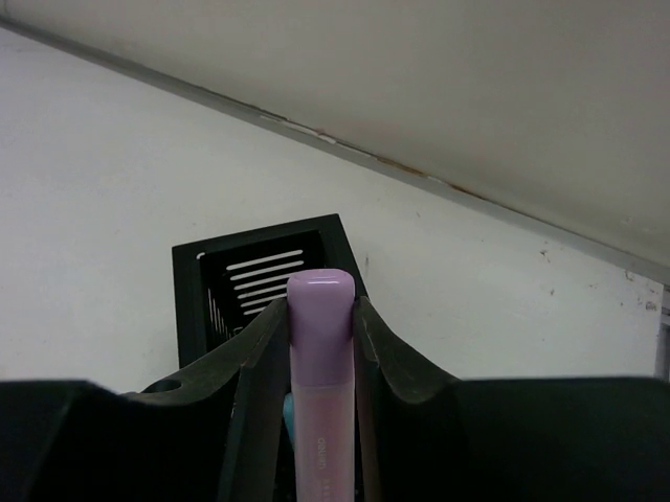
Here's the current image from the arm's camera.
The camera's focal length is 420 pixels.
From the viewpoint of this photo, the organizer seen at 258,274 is 27.9 centimetres away.
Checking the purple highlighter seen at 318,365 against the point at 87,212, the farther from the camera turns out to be the point at 87,212.
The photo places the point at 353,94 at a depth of 46.2 centimetres.
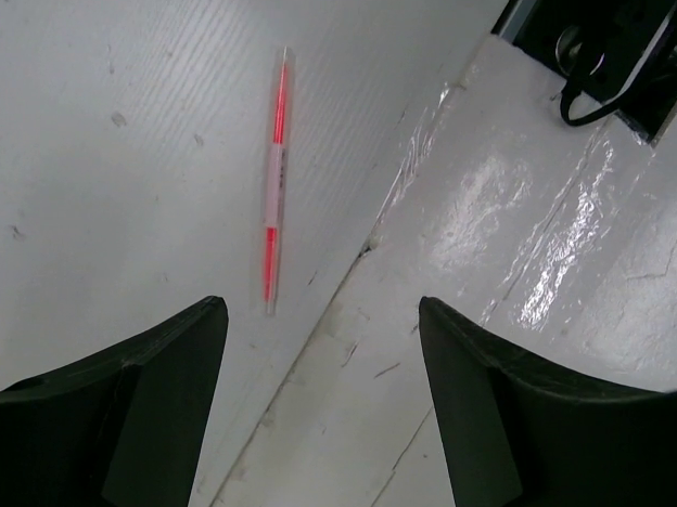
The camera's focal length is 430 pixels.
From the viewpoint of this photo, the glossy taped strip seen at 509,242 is 26.1 centimetres away.
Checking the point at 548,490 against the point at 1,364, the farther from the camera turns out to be the point at 1,364.
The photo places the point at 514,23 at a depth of 24.6 centimetres.
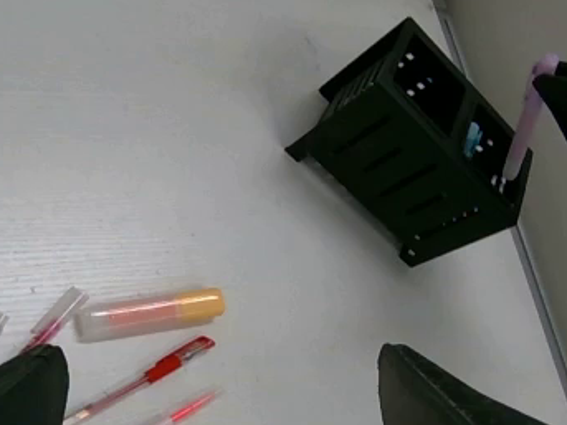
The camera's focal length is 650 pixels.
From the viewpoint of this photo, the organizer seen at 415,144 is 58.0 centimetres away.
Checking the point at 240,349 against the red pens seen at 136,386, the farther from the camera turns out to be the point at 240,349.
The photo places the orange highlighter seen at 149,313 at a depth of 47.2 centimetres.
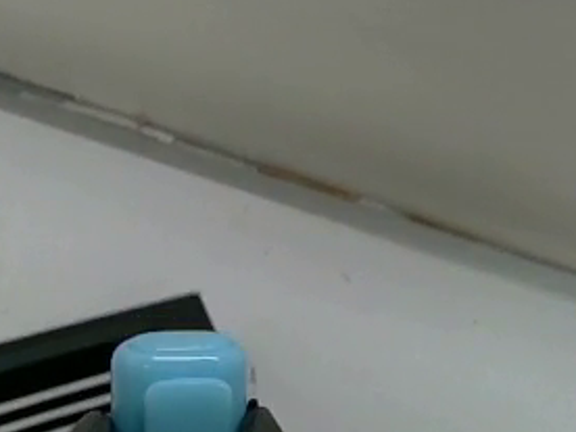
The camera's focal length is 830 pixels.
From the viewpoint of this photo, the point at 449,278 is 45.4 centimetres away.
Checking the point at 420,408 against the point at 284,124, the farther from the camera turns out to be the point at 284,124.
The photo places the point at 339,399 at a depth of 39.3 centimetres.
